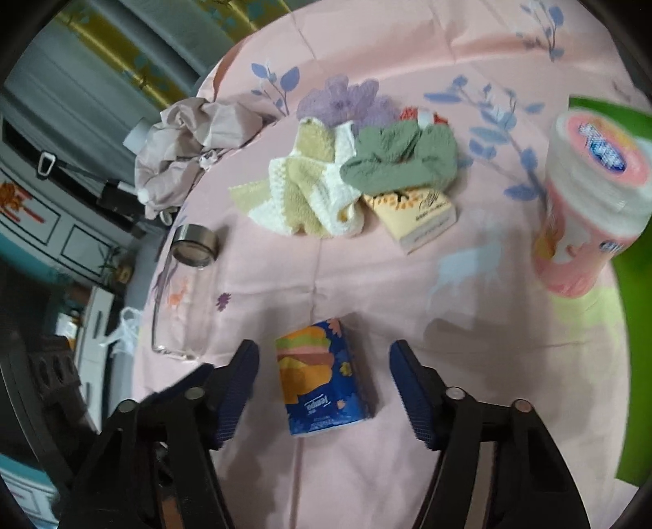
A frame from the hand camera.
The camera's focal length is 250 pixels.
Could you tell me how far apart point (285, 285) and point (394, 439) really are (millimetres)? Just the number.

163

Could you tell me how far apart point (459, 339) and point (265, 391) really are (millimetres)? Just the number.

160

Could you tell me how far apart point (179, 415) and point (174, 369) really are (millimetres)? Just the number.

273

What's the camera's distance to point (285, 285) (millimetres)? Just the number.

236

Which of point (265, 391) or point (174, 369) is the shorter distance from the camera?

point (265, 391)

